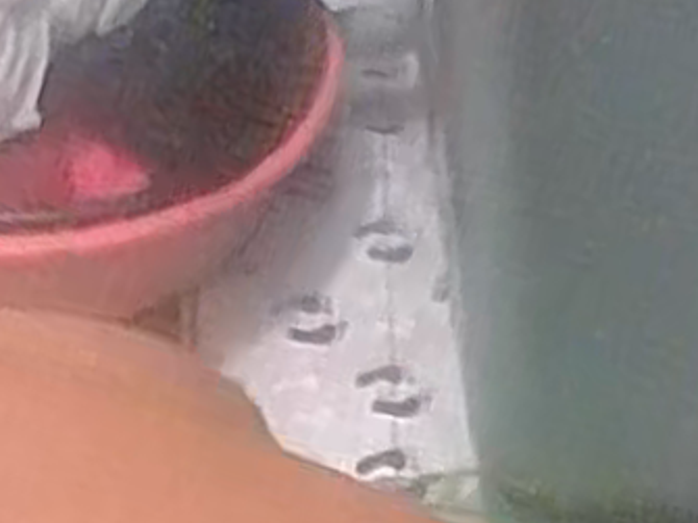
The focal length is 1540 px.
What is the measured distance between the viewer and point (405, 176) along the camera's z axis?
40.91 inches

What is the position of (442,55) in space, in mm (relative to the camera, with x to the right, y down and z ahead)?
(65, -144, 1074)

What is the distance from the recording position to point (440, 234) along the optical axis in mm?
1027

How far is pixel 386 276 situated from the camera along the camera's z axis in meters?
1.014

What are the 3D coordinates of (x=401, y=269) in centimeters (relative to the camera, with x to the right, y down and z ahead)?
(3.4, 0.5, 101.1)

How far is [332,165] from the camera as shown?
41.14 inches

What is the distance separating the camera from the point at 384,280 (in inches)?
39.97

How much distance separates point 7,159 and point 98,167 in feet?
0.158

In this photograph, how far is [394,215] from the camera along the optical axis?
40.58 inches

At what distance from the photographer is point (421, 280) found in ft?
3.326

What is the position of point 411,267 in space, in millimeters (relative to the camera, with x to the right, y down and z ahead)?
(41, 4, 1012)

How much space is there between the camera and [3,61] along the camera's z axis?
800 mm

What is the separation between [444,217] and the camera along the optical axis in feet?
3.384

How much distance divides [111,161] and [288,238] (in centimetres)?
19.0
